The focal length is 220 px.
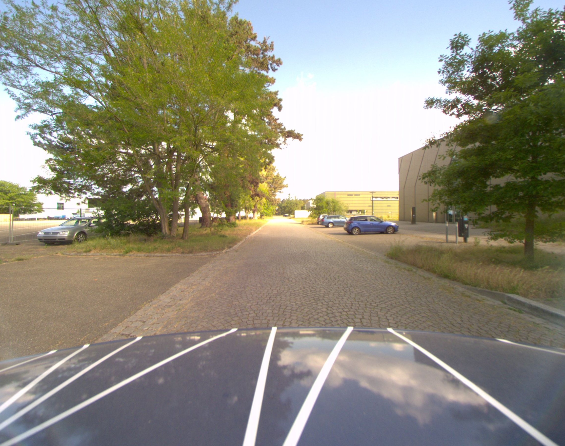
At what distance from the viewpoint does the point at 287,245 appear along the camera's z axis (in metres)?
12.1

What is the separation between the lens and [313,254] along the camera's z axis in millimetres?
9508

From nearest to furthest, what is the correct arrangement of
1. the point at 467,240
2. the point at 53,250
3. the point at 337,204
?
the point at 53,250 < the point at 467,240 < the point at 337,204

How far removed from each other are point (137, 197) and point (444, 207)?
15.5 meters

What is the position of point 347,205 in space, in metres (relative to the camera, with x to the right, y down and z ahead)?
(21.92, -5.87, 76.79)

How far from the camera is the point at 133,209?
12.3 meters

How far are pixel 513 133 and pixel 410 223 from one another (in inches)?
1070

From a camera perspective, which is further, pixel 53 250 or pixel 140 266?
pixel 53 250

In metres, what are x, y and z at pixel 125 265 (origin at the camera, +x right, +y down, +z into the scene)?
(-5.44, 1.46, 7.63)

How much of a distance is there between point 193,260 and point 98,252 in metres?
4.17

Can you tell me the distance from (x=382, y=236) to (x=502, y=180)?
10045mm

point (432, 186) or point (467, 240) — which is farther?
point (467, 240)

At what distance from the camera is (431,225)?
2426cm

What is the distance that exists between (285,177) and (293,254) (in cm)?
3951

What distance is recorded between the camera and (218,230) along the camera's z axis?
1632 centimetres

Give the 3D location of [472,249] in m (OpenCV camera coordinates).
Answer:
(8.67, 1.18, 10.68)

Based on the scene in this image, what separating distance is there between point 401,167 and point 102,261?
38114mm

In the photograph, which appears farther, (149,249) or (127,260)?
(149,249)

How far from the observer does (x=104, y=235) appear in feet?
39.7

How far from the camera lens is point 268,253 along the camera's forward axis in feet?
32.4

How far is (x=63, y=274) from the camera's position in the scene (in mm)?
6256

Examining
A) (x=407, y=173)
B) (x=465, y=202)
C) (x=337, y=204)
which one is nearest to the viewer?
(x=465, y=202)

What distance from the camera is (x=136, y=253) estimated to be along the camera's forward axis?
8684 millimetres
